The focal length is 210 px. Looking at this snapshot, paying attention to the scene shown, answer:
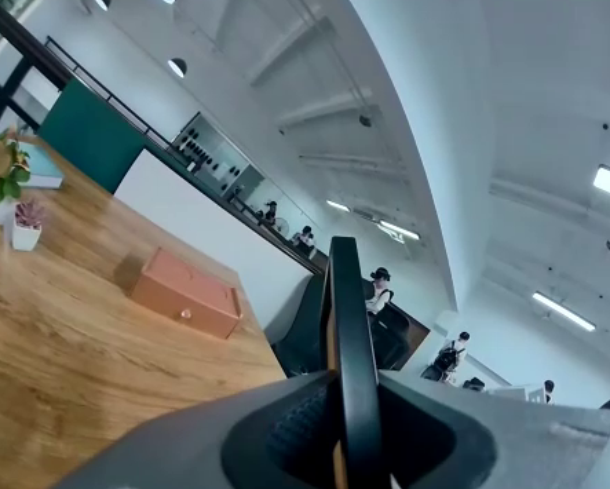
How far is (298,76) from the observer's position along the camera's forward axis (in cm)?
336.3

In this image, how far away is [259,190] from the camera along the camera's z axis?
20.123ft

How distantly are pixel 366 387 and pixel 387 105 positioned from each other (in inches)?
61.86

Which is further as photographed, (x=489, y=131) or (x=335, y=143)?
(x=335, y=143)

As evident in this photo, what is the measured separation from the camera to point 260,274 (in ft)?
3.44

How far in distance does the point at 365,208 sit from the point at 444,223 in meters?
3.73

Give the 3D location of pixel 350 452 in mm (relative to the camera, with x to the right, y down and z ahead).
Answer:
(14, 83, 58)

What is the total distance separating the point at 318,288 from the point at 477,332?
162.23 inches

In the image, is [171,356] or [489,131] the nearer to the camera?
[171,356]

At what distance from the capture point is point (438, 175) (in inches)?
60.12

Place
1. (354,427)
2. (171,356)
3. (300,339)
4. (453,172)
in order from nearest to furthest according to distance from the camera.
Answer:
(354,427) < (171,356) < (300,339) < (453,172)

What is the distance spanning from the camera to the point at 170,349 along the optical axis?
33.2 cm

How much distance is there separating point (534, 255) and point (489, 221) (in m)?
0.98

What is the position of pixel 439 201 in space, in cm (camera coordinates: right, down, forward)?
(123.0, -43.1, 166.8)

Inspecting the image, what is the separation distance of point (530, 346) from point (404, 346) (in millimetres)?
3664

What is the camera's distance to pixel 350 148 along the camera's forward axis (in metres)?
4.16

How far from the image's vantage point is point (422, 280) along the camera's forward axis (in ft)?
14.34

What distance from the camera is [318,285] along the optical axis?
1174 mm

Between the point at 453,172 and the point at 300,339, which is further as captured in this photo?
the point at 453,172

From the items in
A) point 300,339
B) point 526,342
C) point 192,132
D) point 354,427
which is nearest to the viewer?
point 354,427

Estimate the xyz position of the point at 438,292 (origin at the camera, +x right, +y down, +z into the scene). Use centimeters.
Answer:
(299.4, 106.6, 398.0)

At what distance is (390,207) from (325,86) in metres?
2.97

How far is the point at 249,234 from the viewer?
3.122 ft
